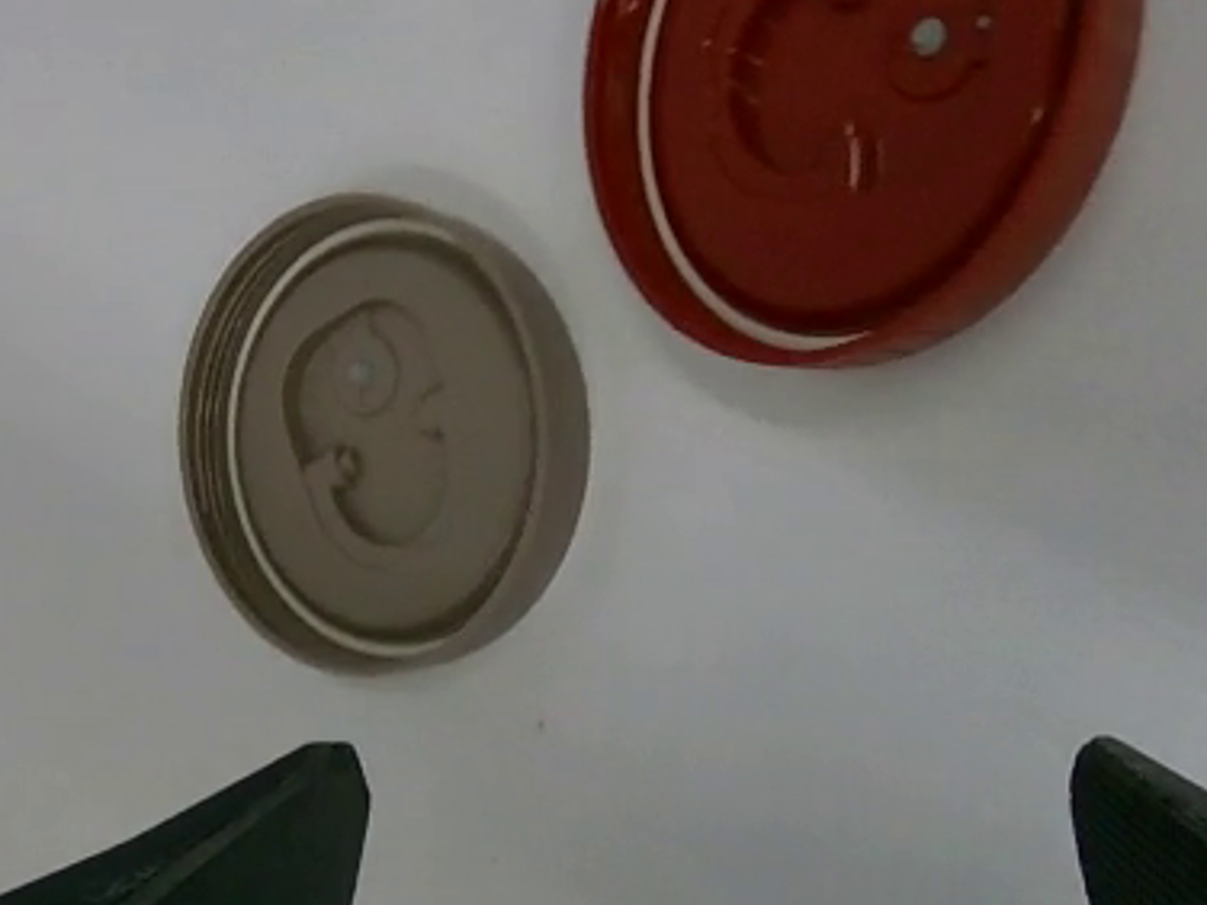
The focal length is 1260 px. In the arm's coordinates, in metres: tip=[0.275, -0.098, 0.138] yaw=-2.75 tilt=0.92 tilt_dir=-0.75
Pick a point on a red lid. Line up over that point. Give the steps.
Red lid: pixel (865, 49)
Spot straight below the gripper: (1004, 677)
Offset right in the image ≈ -0.020 m
Offset up in the image ≈ 0.121 m
Image right, in the arm's axes = (cos(yaw), sin(yaw)) = (cos(-2.75), sin(-2.75)) = (-0.924, -0.382)
Image up, in the arm's axes = (-sin(yaw), cos(yaw)) = (0.382, -0.924)
Move = offset right × image right + offset up × image up = -0.020 × (-0.924, -0.382) + 0.121 × (0.382, -0.924) = (0.065, -0.104) m
Goal = tip + move = (0.275, -0.098) + (0.065, -0.104) = (0.340, -0.202) m
Length of the move = √(0.065² + (-0.104)²) = 0.123 m
Lined up to begin with (within 0.02 m)? 0.123 ≥ 0.02, so no
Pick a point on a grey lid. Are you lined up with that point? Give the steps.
Grey lid: pixel (386, 422)
Spot straight below the gripper: (1004, 677)
Offset right in the image ≈ -0.153 m
Offset up in the image ≈ 0.058 m
Image right, in the arm's axes = (cos(yaw), sin(yaw)) = (cos(-2.75), sin(-2.75)) = (-0.924, -0.382)
Image up, in the arm's axes = (-sin(yaw), cos(yaw)) = (0.382, -0.924)
Move = offset right × image right + offset up × image up = -0.153 × (-0.924, -0.382) + 0.058 × (0.382, -0.924) = (0.164, 0.005) m
Goal = tip + move = (0.275, -0.098) + (0.164, 0.005) = (0.439, -0.093) m
Length of the move = √(0.164² + 0.005²) = 0.164 m
Lined up (within 0.02 m)? 0.164 ≥ 0.02, so no
